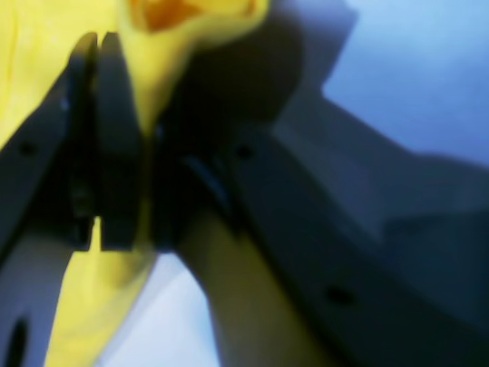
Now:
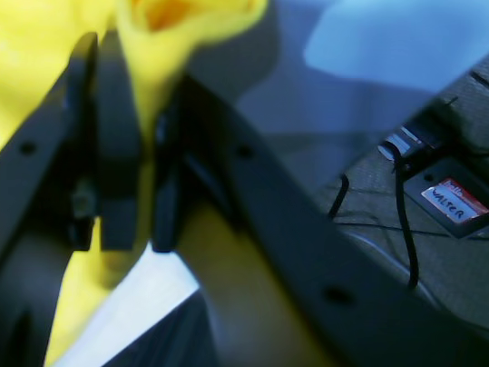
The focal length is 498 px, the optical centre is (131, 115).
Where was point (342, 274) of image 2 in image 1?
on the gripper
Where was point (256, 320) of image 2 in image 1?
on the gripper
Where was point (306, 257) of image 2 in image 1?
on the gripper
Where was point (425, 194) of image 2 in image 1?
out of view
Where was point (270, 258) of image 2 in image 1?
on the gripper
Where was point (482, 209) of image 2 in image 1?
out of view
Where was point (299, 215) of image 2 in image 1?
on the gripper
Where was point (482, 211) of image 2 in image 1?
out of view
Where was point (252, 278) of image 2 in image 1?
on the gripper
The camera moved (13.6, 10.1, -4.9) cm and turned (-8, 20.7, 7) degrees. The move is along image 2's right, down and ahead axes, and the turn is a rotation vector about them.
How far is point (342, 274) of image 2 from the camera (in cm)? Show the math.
Same point in image 1: it moves with the camera, so can't triangulate
Depth by eye ≈ 6.0 cm
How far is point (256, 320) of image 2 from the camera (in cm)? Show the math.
Same point in image 1: it moves with the camera, so can't triangulate
Depth by eye ≈ 6.8 cm
